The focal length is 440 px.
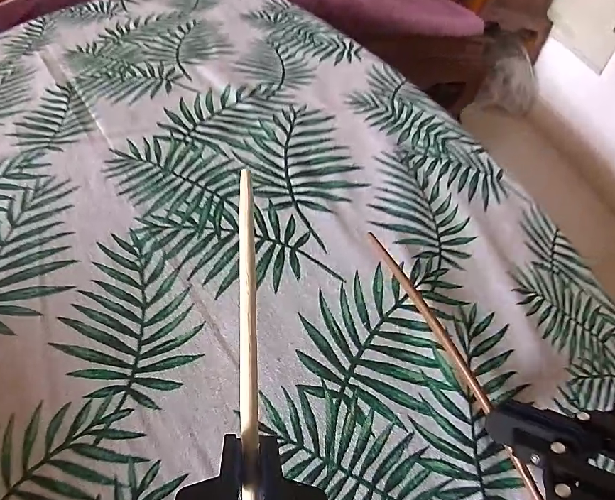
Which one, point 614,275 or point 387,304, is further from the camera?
point 614,275

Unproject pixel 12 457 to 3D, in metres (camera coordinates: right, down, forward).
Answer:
(-0.141, 0.093, 0.156)

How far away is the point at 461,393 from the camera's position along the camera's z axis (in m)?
0.22

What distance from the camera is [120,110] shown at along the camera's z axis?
32.2 cm

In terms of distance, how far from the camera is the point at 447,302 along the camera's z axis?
0.845 ft

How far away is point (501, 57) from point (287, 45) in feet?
4.25

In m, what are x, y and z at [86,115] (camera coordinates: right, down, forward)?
(-0.173, -0.118, 0.314)

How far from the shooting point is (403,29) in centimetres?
85.5

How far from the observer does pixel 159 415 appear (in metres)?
0.19

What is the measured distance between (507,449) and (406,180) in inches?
7.75

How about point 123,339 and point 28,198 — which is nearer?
point 123,339

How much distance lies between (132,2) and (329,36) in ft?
0.84

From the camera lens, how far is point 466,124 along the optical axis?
4.547 ft

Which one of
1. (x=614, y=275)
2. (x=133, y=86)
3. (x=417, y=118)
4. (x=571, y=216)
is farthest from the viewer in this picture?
(x=571, y=216)

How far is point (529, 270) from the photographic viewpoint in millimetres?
293

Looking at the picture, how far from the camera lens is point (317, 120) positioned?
34.7cm

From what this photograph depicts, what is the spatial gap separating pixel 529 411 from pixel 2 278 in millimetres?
303
